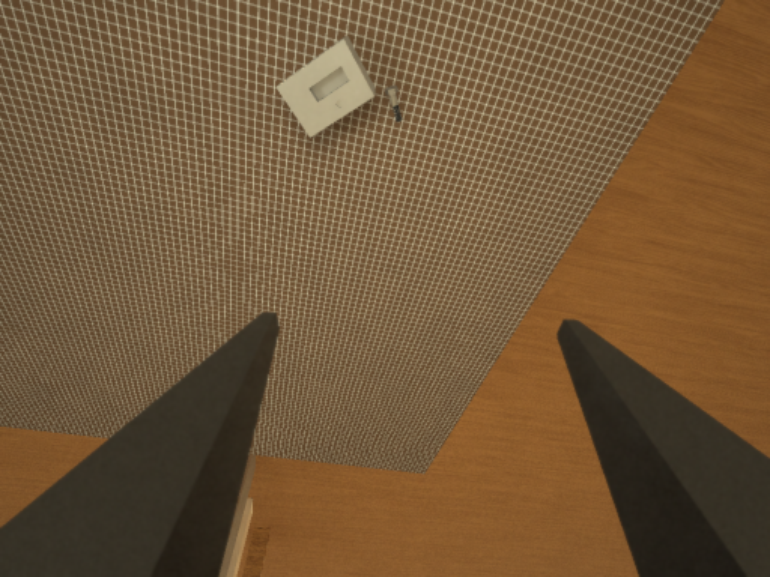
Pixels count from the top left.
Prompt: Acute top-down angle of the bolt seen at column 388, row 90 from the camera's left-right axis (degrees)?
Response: 74°

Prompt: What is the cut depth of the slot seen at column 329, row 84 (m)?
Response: 0.011 metres

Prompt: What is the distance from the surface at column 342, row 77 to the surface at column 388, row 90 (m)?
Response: 0.056 metres

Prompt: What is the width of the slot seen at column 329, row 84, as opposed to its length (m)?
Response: 0.015 metres

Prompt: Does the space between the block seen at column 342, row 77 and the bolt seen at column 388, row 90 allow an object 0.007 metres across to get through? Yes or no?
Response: yes

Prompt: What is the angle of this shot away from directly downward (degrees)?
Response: 38°

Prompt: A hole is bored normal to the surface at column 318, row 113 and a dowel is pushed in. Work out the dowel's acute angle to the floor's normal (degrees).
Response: 0°

